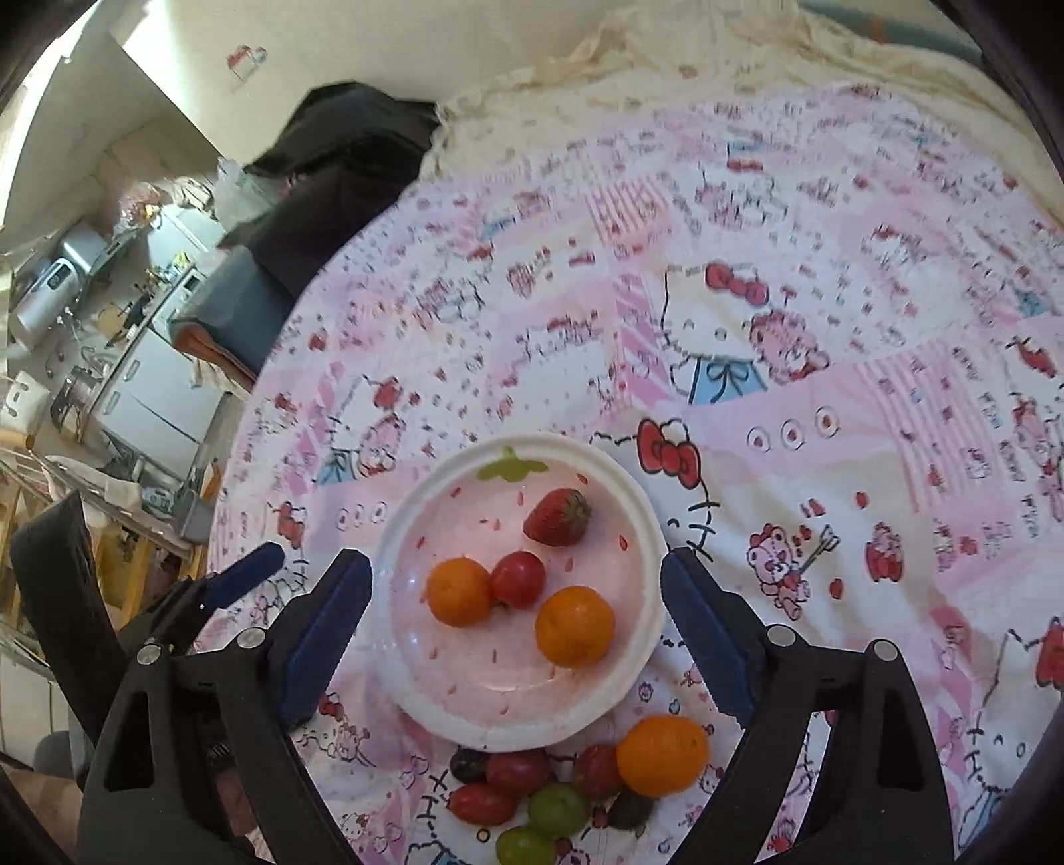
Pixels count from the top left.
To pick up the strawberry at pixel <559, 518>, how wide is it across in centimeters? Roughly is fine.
3cm
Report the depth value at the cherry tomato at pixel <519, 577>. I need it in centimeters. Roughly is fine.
22cm
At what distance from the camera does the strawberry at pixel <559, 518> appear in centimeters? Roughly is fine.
23cm
